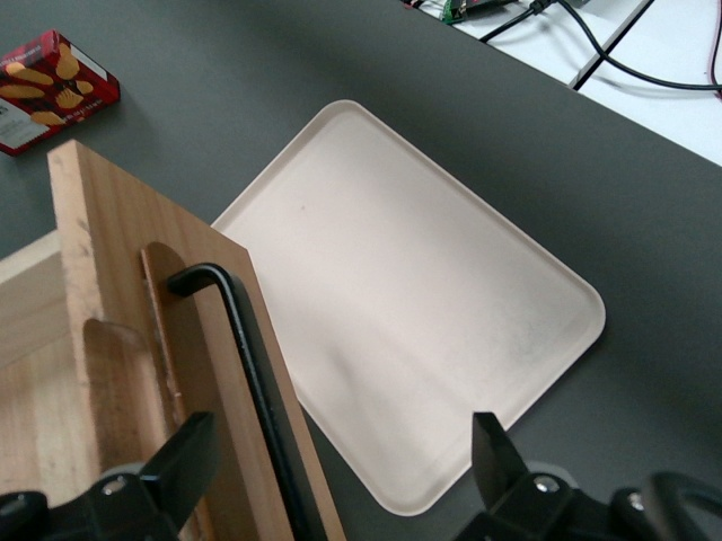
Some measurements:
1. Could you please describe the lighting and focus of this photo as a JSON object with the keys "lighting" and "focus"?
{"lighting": "dim on the grey surface, with a bright area at the top right", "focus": "slightly soft"}
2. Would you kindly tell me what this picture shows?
A pale rectangular tray lies on a dark grey surface beside a wooden piece with a black bar handle, with a small red box at the upper left and black gripper parts along the bottom edge.
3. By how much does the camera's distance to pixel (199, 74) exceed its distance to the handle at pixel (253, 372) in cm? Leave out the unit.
42.7
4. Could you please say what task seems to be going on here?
Possibly reaching for the wooden piece's handle
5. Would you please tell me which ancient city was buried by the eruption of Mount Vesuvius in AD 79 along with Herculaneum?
Pompeii
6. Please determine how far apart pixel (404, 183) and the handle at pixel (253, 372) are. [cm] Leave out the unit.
33.8
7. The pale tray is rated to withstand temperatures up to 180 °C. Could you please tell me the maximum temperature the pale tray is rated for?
180 °C
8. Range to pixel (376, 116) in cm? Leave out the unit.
49.9
